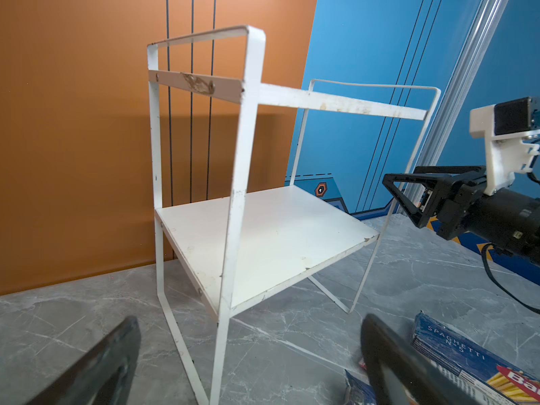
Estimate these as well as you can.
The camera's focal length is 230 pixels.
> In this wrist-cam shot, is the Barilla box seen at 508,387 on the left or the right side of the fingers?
right
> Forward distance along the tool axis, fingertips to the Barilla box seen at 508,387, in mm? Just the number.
99
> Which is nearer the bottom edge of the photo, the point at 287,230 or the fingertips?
the fingertips
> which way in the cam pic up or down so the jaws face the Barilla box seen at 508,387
down
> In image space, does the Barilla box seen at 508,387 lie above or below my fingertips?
below
